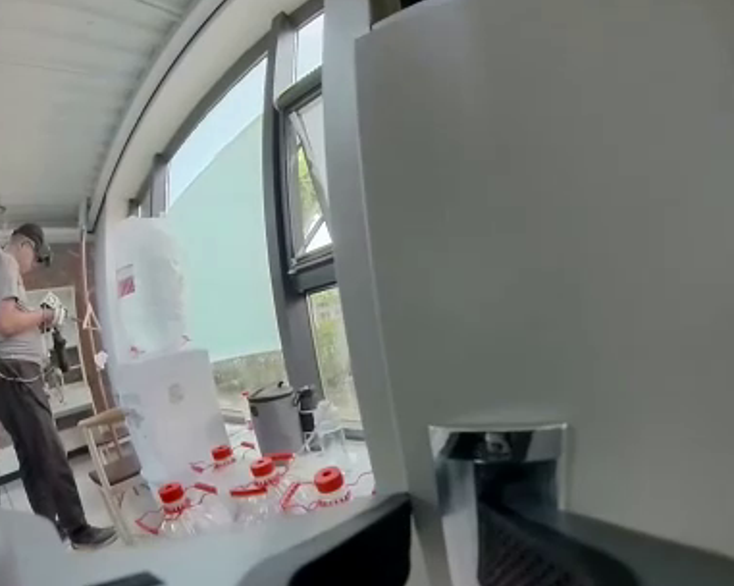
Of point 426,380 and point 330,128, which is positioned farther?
point 330,128

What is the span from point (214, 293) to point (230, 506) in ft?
4.79

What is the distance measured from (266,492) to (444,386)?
2.456 feet

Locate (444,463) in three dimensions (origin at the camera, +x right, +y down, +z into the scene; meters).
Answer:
(0.023, 0.054, 0.080)

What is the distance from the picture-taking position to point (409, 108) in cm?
10.7

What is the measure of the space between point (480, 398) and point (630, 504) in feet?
0.22

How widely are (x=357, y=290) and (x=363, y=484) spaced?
0.65 m

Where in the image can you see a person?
[31,367]

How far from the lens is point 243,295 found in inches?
64.98

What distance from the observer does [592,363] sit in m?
0.07

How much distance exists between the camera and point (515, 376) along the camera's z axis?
0.265ft

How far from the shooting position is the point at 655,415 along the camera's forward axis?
0.181 feet

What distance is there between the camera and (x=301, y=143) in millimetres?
1398

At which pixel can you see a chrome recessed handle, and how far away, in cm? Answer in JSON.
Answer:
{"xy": [499, 455], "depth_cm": 7.0}

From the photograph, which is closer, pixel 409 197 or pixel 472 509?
pixel 472 509

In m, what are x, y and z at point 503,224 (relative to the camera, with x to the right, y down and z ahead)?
(0.042, -0.023, 0.087)

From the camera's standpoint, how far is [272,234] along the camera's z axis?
1301 mm

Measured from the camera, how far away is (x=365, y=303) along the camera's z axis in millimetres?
122

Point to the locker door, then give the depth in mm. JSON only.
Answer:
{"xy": [677, 253], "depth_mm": 56}

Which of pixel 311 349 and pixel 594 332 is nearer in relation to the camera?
pixel 594 332
